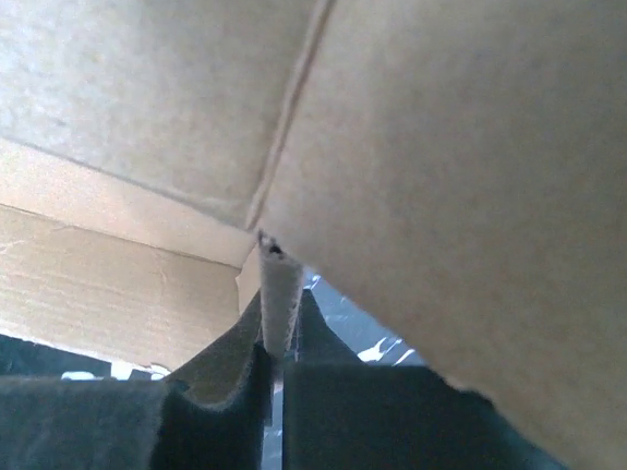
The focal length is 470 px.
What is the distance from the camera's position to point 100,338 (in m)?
0.190

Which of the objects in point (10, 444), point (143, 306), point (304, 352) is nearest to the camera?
point (10, 444)

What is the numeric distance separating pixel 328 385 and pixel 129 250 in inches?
7.88

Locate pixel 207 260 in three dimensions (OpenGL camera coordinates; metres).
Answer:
(-0.050, -0.012, -0.224)

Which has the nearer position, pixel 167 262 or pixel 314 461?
pixel 314 461

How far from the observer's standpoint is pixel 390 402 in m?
0.034

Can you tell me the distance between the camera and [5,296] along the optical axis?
0.189m

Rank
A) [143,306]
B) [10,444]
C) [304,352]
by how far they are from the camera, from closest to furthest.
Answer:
[10,444] → [304,352] → [143,306]

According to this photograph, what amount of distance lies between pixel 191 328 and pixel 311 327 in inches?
4.40

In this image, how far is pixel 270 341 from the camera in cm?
9.6

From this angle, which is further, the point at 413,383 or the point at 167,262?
the point at 167,262

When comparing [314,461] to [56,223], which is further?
[56,223]

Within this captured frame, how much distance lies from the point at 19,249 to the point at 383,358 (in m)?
0.190

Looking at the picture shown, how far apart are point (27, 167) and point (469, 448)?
0.671 feet

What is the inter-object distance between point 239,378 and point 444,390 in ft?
0.162

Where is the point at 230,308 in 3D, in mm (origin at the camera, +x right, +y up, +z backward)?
(-37, -33, -211)

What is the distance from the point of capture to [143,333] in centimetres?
19.6

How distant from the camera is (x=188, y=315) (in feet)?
0.671

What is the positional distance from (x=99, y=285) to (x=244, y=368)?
0.144m

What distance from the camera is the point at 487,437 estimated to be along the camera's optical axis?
31 millimetres

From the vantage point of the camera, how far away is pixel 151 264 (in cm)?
21.4

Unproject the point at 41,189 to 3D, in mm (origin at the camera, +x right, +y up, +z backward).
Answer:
(-114, 19, -196)

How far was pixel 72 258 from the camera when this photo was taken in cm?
20.4
